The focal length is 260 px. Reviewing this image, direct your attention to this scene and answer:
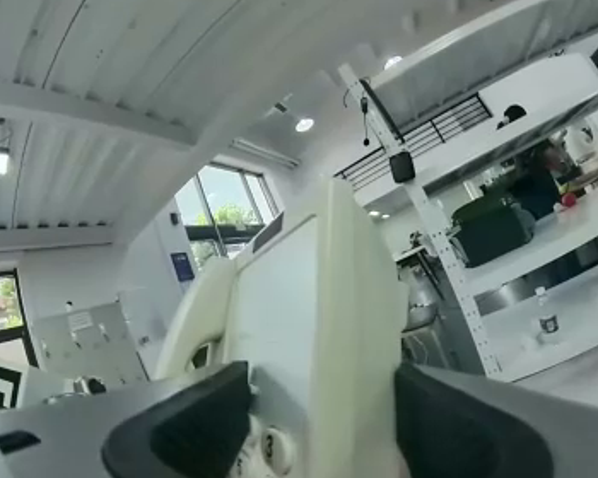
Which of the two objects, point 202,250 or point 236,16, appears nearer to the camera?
point 236,16

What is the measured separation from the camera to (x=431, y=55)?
78.0 centimetres

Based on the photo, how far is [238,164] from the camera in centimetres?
688.1

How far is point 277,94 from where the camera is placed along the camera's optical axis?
6.113 feet

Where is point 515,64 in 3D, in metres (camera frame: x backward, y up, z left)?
(-1.009, 1.006, -1.206)

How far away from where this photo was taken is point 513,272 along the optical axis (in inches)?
27.09

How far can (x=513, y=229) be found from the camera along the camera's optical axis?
32.20 inches

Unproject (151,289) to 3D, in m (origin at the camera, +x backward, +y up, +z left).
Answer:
(-3.239, -0.678, 2.012)

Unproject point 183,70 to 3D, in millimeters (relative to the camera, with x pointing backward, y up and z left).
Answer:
(-1563, 1181, 825)

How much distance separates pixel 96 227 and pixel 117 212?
398 millimetres

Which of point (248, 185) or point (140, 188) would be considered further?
point (248, 185)

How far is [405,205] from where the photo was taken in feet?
21.532

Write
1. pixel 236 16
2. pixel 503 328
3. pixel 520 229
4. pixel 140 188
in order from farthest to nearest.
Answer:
pixel 140 188, pixel 236 16, pixel 503 328, pixel 520 229

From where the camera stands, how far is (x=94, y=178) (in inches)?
82.81

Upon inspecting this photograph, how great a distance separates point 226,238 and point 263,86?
4005mm

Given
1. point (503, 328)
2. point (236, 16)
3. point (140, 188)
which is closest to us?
point (503, 328)

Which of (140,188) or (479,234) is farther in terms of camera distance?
(140,188)

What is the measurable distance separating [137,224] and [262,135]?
507.8 cm

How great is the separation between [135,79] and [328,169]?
21.055 ft

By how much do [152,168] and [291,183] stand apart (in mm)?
5949

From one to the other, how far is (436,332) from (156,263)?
355.9 centimetres

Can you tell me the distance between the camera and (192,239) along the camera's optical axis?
4538 millimetres

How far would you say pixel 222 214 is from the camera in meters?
5.620
